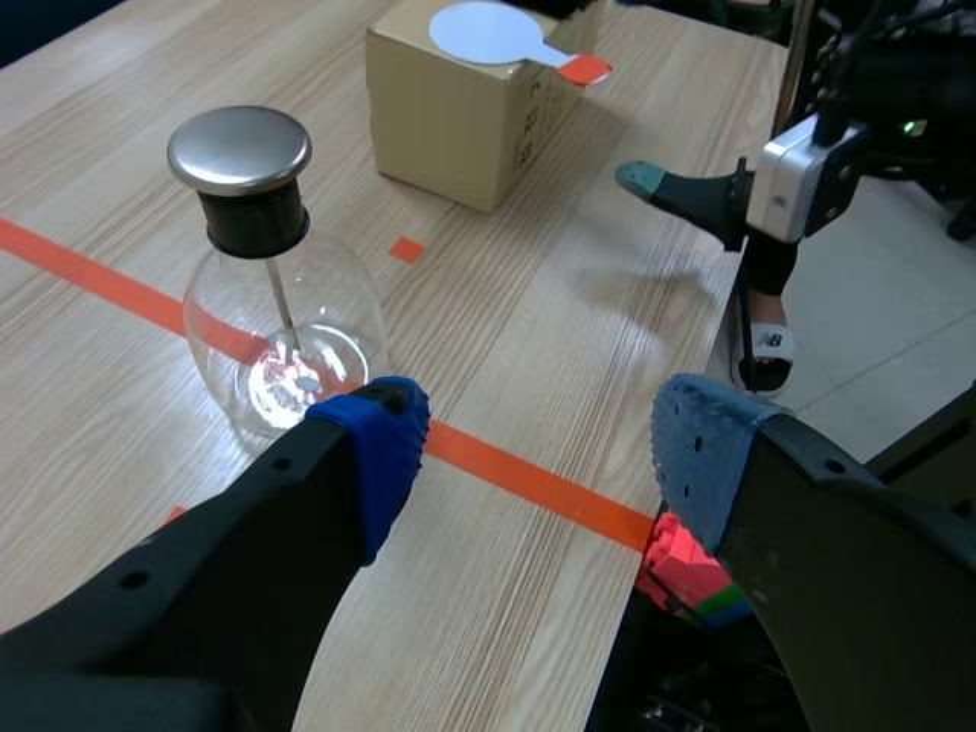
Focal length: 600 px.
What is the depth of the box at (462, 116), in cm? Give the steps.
Physical span ≈ 13.3 cm
Edge pixels: (366, 48), (529, 164)
Span in pixels = √((529 - 366)² + (164 - 48)²) = 200 px
Depth = focal length × physical span / span in pixels = 600 × 13.3 / 200 = 39.9 cm
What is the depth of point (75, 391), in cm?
32.6
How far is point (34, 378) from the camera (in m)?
0.328
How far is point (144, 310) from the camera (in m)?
0.358
